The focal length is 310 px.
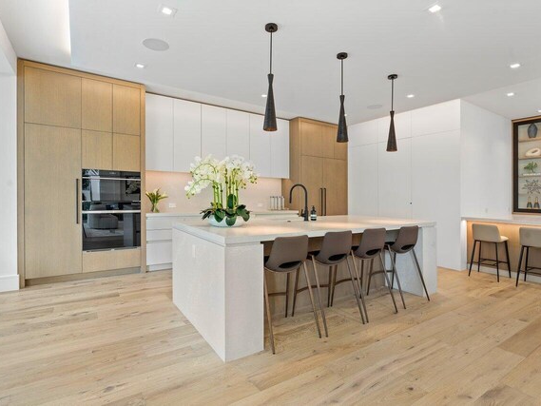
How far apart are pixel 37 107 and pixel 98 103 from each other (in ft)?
2.31

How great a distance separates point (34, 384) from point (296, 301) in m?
2.17

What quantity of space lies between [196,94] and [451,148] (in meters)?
4.30

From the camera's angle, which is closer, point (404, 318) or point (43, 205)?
point (404, 318)

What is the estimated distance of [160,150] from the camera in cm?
504

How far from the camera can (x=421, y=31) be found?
9.89 ft

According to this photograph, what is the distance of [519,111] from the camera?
19.4ft

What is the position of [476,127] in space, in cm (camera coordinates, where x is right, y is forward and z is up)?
(364, 551, 133)

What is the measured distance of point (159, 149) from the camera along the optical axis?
16.5 ft

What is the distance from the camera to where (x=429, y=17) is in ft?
9.14

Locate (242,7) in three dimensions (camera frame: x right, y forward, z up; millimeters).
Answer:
(-236, 2639, 1669)

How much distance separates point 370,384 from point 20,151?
4.54m

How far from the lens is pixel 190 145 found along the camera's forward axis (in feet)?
17.4

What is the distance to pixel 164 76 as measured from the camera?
13.7 ft

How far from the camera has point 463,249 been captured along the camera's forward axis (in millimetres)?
5159

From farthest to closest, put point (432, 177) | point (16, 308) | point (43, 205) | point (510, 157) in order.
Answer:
point (510, 157), point (432, 177), point (43, 205), point (16, 308)

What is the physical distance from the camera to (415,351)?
7.89ft

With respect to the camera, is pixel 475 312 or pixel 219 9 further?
pixel 475 312

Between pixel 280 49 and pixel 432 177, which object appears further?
pixel 432 177

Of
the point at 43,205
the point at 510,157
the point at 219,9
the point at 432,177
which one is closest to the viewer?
the point at 219,9

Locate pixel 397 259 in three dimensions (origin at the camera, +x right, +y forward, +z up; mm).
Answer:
(1644, 4018, -724)

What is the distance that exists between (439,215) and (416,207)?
0.43 meters

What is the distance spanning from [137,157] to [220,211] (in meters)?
2.48
